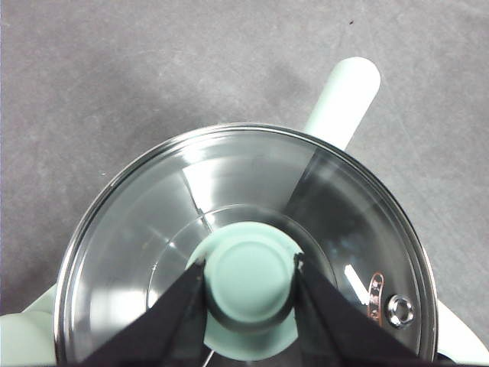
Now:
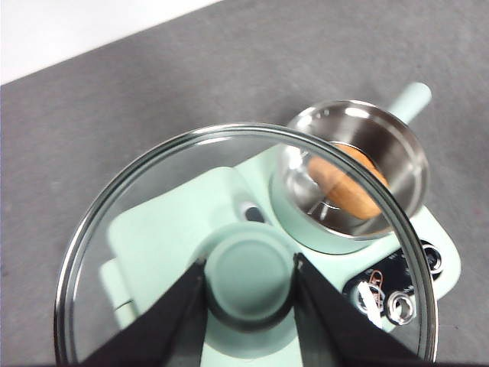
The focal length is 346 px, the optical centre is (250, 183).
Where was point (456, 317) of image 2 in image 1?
out of view
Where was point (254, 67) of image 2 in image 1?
[93, 81]
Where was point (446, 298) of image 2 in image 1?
out of view
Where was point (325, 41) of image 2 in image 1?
[202, 14]
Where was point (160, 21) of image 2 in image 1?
out of view
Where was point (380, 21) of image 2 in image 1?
out of view
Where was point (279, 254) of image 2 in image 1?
moved
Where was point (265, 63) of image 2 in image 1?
[111, 70]
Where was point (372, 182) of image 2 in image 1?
moved
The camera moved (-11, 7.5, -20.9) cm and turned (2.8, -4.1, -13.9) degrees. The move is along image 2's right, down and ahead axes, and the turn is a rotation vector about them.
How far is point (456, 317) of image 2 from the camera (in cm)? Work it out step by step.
Same point in image 1: out of view, so can't triangulate
Depth by eye ≈ 44.1 cm
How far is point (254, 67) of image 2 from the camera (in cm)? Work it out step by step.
Same point in image 1: (93, 81)
Lens distortion: small
Corrected for the turn = (93, 81) rotated by (-2.8, 4.1, 13.9) degrees = (149, 71)
Parallax in x = 149 - 254 = -105 px
Pixels from centre = 149 - 250 = -101 px
Depth = (focal length * move right - pixels from centre * move ahead) / parallax = (346 * (-11) - (-101) * (-20.9)) / (-105) = (-3806 - 2110.9) / (-105) = -5916.9 / (-105) = 56.4 cm
